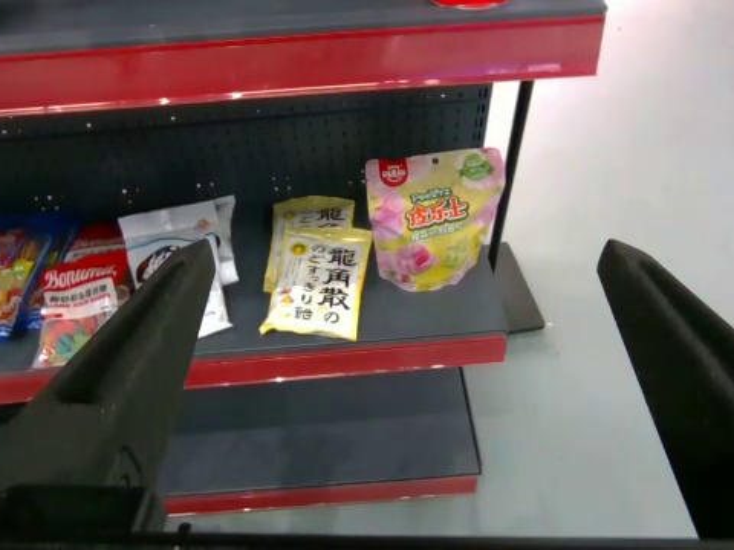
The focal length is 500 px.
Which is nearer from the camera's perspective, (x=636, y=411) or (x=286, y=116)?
(x=286, y=116)

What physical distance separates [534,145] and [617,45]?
2.173 ft

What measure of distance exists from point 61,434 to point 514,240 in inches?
55.20

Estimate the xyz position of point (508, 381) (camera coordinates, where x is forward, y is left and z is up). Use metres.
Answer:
(1.131, -0.319, -0.240)

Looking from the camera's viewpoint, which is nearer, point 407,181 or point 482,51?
point 482,51

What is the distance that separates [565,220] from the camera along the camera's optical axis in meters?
1.429

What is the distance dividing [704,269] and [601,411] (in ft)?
1.827

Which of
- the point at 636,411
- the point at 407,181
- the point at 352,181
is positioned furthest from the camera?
the point at 636,411

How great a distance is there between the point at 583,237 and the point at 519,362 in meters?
0.456

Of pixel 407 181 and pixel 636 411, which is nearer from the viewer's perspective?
pixel 407 181

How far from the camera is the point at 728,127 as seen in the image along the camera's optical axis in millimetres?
1624

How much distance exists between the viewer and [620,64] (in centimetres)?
179.0

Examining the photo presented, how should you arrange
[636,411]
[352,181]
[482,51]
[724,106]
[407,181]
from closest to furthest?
[482,51] < [407,181] < [352,181] < [636,411] < [724,106]

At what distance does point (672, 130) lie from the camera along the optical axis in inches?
63.65

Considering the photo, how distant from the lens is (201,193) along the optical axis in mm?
837

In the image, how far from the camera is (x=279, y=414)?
1.031m

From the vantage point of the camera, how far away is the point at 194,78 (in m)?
0.351

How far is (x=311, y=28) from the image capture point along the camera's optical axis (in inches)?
13.47

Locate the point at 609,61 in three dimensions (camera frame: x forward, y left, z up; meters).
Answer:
(1.821, -0.877, 0.771)

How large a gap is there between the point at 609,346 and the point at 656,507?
0.356m

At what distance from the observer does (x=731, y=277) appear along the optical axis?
132.3cm

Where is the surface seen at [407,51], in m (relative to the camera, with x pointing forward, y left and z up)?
(0.350, -0.029, 0.155)

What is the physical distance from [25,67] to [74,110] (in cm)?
3.8
